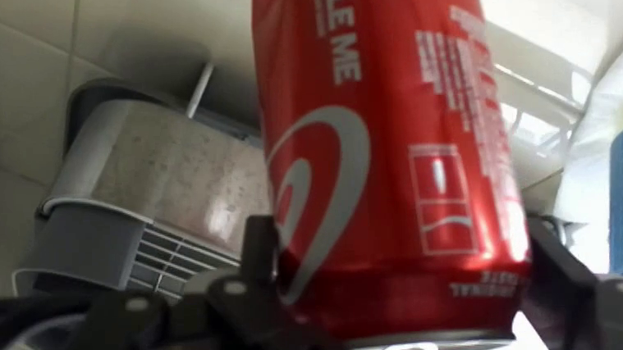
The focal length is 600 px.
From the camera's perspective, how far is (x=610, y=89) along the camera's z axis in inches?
11.77

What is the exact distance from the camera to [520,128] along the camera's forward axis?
0.35 m

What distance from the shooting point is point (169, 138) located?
317 mm

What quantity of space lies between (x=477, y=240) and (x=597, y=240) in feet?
1.01

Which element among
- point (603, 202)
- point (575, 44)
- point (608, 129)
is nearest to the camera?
point (575, 44)

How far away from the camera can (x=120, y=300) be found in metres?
0.11

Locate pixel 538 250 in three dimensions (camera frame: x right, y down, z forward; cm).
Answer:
(5.4, 1.8, 14.6)

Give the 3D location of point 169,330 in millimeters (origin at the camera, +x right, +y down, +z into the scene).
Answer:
(-27, 30, 112)

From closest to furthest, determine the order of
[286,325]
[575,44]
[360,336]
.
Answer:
[286,325] < [360,336] < [575,44]

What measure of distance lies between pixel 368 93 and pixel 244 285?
51 millimetres

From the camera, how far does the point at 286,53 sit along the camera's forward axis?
0.495ft

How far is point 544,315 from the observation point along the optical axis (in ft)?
0.47

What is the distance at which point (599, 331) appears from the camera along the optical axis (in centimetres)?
10.2

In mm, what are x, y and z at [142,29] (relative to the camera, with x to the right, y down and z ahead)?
(-102, -88, 360)

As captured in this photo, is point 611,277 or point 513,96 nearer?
point 611,277

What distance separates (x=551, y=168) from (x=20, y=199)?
48.8 centimetres

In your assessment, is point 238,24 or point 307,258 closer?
point 307,258

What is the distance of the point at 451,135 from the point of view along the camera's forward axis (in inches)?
5.31

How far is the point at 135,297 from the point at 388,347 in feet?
0.18

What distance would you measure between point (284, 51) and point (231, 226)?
171 mm

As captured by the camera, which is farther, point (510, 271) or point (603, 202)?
point (603, 202)

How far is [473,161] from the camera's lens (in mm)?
135
